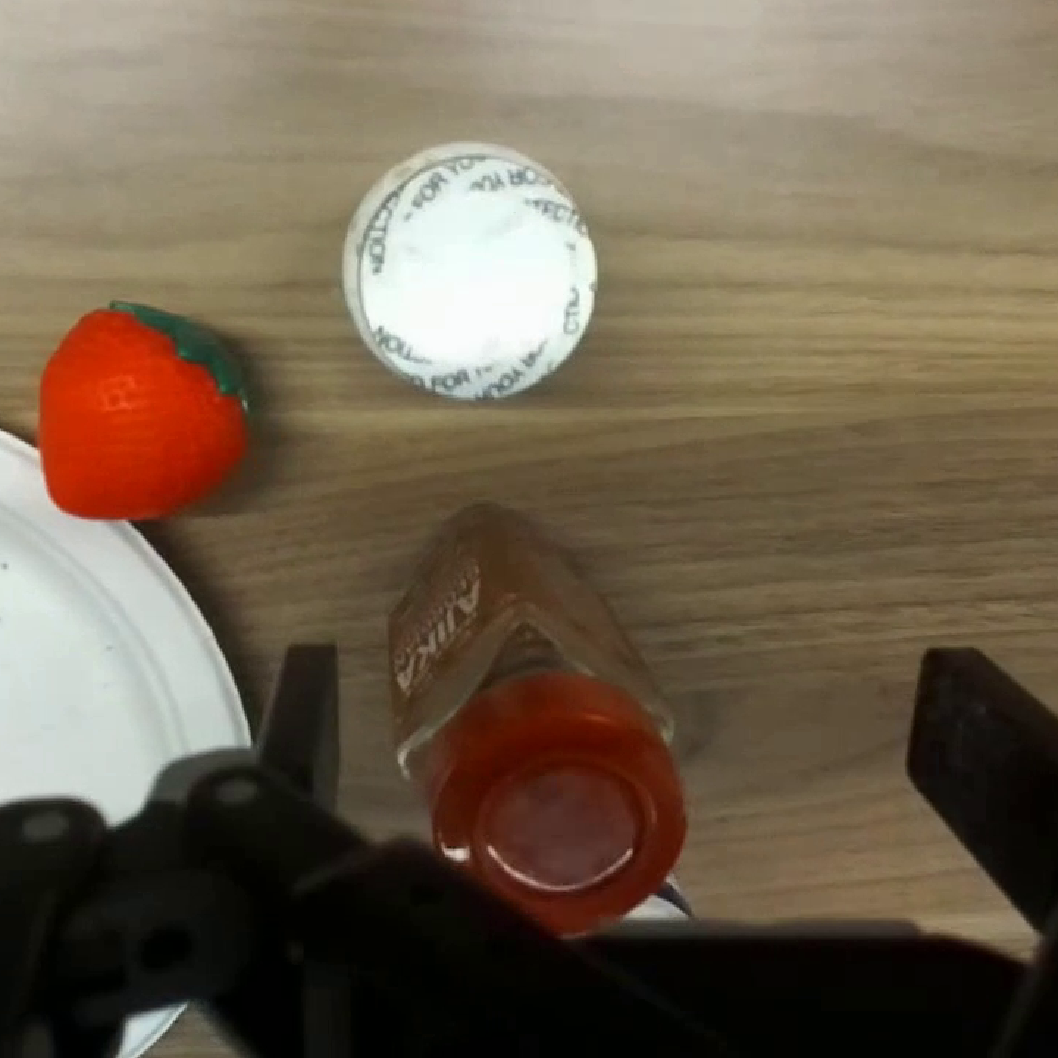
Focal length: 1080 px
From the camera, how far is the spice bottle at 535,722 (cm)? ~18 cm
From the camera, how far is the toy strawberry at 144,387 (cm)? ~22 cm
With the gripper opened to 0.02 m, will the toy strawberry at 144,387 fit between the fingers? Nope
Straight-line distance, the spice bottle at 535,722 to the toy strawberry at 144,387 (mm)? ~108 mm
